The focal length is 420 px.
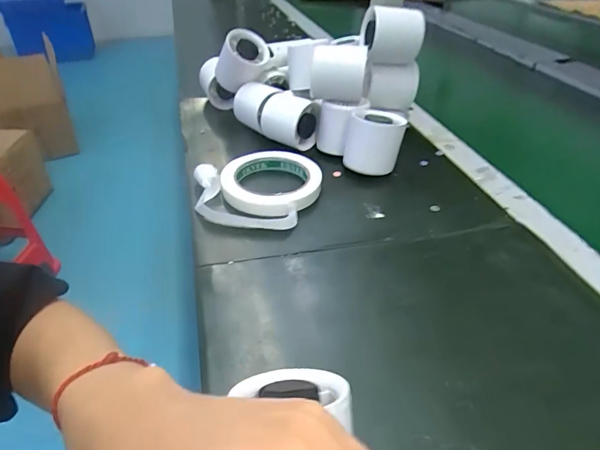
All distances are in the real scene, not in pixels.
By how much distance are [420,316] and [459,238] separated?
105 mm

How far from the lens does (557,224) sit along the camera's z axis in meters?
0.41

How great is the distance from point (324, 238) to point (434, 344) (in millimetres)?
134

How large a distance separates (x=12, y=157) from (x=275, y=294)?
142.5 cm

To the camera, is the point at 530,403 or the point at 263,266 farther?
the point at 263,266

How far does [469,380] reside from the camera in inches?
10.80

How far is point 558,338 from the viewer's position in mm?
305

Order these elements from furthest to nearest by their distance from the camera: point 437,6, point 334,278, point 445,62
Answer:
point 437,6
point 445,62
point 334,278

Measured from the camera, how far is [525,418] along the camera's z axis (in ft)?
0.85

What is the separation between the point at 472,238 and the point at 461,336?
4.52 inches

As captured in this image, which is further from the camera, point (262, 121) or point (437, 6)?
point (437, 6)

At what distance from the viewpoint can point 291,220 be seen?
1.278 feet

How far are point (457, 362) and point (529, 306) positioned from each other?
0.276 feet

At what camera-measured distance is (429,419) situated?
0.25 meters

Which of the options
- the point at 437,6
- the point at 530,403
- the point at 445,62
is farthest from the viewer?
the point at 437,6

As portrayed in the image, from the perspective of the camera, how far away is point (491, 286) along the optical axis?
0.34 m

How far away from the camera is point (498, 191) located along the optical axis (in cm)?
45.1

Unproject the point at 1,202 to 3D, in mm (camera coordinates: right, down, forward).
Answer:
(-801, -59, 1060)

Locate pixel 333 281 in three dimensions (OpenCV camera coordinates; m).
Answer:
(0.026, 0.047, 0.343)

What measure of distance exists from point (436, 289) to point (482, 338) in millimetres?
50

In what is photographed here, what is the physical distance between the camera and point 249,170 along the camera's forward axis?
1.521 ft

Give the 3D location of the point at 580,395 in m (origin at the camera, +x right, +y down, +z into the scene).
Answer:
(0.175, 0.108, 0.273)

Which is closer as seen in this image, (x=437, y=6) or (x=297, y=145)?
(x=297, y=145)
